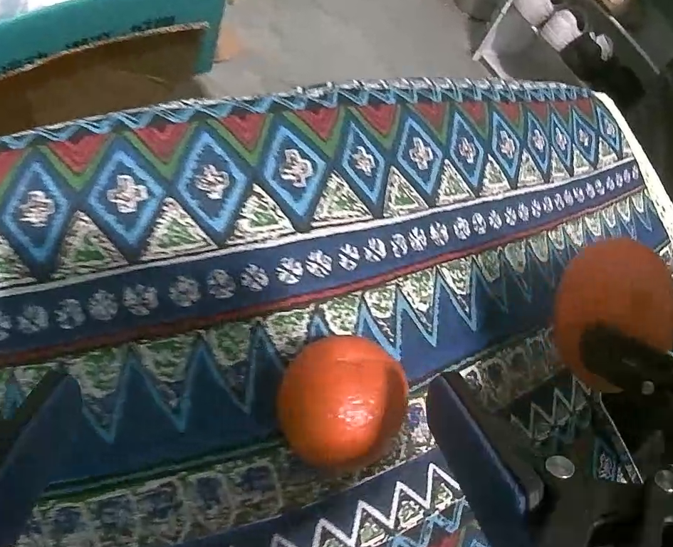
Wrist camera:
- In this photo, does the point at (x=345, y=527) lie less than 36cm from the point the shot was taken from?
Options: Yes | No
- Yes
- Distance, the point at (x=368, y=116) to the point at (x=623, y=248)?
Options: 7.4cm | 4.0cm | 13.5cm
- 13.5cm
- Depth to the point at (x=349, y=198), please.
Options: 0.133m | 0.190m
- 0.190m
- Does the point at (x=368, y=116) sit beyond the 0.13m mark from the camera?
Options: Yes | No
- Yes
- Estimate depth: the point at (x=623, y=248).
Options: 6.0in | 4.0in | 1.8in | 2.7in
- 6.0in
